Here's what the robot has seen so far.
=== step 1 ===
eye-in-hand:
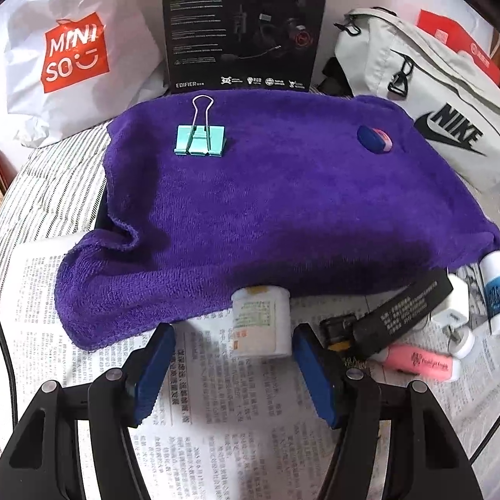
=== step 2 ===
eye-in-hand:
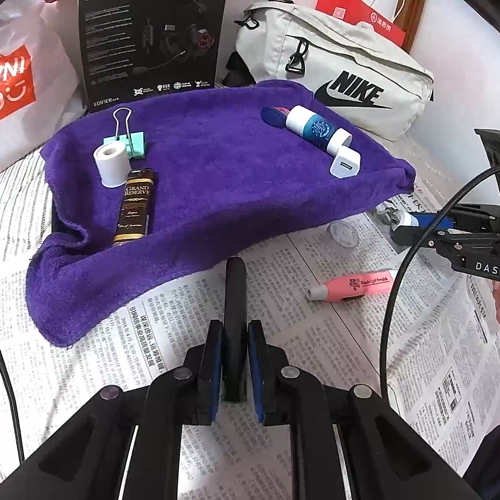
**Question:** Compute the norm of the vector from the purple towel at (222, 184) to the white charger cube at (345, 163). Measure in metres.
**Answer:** 0.126 metres.

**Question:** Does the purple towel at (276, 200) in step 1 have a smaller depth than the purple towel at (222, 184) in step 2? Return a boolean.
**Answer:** True

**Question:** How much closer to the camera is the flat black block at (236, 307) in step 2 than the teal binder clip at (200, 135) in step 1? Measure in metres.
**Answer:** 0.057 metres.

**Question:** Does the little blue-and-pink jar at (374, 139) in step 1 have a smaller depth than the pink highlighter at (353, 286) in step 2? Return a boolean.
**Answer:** False

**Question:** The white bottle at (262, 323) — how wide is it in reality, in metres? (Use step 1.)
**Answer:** 0.025 metres.

